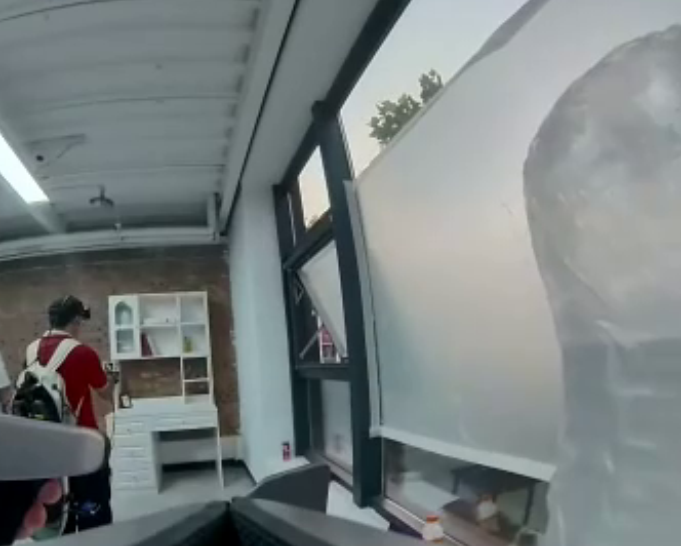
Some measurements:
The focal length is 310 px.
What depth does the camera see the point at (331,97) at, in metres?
1.835 m
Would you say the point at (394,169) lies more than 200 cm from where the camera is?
no
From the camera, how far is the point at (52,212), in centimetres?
228.1 cm
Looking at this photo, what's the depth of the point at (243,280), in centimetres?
268.7 cm
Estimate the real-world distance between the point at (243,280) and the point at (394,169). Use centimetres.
174.9 cm
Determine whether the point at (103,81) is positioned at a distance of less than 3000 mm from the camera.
yes
